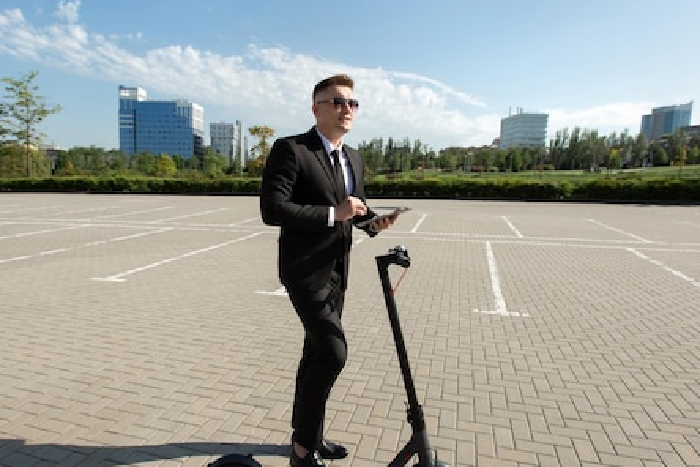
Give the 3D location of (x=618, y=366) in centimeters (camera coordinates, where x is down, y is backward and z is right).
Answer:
(123, -427, 248)

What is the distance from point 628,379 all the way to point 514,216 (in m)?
15.0

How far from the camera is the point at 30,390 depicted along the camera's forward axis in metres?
3.49

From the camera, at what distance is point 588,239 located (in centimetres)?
1255

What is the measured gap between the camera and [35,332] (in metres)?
4.73

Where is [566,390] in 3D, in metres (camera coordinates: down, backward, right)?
(1.29, -3.76, 1.77)

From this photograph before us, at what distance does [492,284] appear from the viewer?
7.29 meters

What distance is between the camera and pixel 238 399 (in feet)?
11.3

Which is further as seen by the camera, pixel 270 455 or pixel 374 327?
pixel 374 327

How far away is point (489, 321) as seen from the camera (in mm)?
5515

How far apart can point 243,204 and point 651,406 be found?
20.9 m

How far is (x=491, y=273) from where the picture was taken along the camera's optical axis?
8.07 m

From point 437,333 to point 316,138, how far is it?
11.3ft

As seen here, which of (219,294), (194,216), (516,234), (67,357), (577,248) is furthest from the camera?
(194,216)

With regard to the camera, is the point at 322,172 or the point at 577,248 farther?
the point at 577,248

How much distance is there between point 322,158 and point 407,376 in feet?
3.73

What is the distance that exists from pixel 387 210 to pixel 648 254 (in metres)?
10.4

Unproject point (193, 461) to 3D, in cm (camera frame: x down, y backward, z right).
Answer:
(138, -269, -95)

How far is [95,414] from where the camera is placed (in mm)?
3191

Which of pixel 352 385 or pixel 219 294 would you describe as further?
pixel 219 294

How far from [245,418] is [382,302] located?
3306 millimetres

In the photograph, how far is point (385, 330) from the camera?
200 inches

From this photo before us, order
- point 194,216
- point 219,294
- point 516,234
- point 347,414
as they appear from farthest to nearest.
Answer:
1. point 194,216
2. point 516,234
3. point 219,294
4. point 347,414
